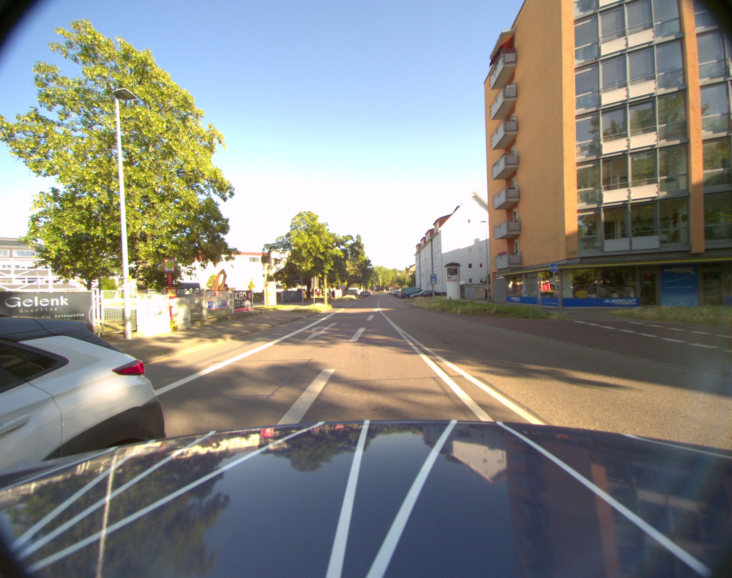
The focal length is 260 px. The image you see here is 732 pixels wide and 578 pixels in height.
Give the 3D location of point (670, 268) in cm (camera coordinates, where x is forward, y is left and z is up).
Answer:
(1450, -1713, 132)

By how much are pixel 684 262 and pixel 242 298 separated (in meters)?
25.1

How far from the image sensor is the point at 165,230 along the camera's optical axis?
461 inches

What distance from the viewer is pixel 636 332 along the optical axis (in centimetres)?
911

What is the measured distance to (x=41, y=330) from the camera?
723 cm

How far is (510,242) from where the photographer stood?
76.6 feet

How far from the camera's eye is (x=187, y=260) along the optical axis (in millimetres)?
12552

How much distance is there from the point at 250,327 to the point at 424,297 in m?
23.6

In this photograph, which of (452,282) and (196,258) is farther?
(452,282)

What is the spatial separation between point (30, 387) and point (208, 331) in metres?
11.7

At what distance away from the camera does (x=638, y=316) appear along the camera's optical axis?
12.0 meters

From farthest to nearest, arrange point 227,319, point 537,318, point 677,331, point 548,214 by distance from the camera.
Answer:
point 548,214
point 227,319
point 537,318
point 677,331

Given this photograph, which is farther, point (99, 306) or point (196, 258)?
point (196, 258)

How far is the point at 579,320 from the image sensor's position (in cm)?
1226

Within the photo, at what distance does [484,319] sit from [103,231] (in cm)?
2005

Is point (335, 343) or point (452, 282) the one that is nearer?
point (335, 343)

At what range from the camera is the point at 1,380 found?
1290mm

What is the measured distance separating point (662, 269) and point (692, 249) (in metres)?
1.78

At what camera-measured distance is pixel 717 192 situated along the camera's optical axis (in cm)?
1279

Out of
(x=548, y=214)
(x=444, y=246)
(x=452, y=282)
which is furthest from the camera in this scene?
(x=444, y=246)

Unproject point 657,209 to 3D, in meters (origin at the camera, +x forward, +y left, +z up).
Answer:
(13.73, -15.49, 4.40)

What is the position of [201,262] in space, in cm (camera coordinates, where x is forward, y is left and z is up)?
(1630, 1055, 185)

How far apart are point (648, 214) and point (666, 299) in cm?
495
